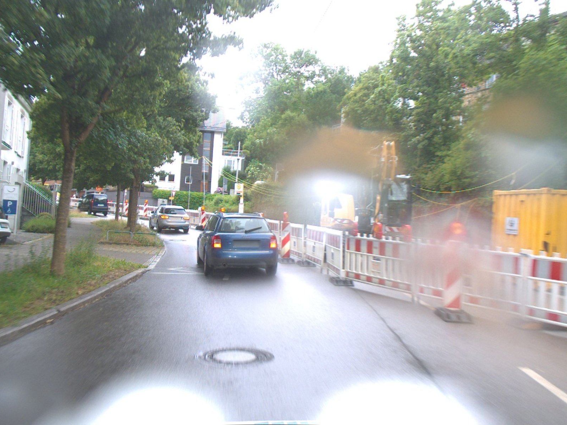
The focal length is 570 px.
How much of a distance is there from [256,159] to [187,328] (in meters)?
70.2

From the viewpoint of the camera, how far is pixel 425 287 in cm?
1037

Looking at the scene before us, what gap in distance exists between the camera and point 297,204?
42.6 meters

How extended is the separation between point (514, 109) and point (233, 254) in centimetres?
1159

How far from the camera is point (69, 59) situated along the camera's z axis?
7801 millimetres

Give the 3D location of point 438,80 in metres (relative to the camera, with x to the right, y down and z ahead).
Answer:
(7.37, -5.96, 27.32)

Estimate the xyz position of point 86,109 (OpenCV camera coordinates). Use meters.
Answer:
(-3.38, -1.68, 9.72)

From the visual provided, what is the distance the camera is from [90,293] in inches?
378

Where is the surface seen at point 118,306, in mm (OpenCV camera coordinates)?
(-2609, 1418, 8992)

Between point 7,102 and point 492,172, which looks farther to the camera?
point 492,172

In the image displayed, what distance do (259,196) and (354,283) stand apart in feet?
120

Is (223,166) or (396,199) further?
(223,166)

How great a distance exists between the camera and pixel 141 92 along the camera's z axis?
1433 cm

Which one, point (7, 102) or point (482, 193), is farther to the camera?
point (482, 193)

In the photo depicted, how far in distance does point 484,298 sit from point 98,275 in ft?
24.0

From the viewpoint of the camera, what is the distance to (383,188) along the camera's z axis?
1716cm

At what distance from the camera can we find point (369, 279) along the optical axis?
11740mm

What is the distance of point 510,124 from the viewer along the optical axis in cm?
1859

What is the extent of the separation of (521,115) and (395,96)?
925 cm

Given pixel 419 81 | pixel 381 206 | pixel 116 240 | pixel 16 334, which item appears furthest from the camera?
pixel 419 81

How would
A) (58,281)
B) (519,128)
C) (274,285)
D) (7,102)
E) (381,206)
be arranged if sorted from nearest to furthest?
(58,281) → (274,285) → (7,102) → (381,206) → (519,128)

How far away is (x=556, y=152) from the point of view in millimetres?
17829

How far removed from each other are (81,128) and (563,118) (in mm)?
13171
